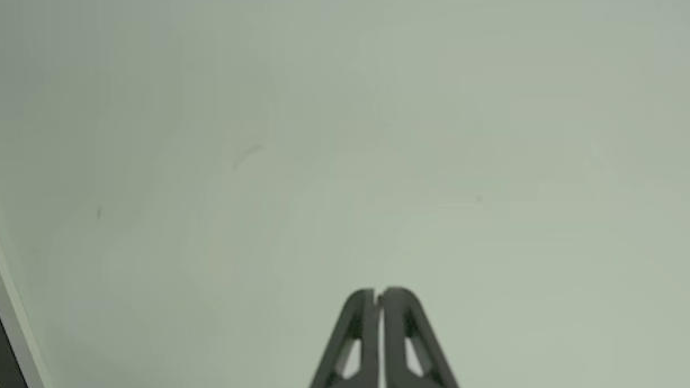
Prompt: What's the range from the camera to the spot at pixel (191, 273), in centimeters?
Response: 64.5 centimeters

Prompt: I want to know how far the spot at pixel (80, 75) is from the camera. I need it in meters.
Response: 0.564 meters

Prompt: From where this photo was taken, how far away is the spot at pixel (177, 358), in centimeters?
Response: 69.5 centimeters

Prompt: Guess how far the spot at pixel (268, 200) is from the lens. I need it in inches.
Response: 23.7 inches

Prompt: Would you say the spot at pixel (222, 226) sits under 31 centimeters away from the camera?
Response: No

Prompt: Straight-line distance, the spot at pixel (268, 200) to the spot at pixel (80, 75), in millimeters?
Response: 220 millimeters

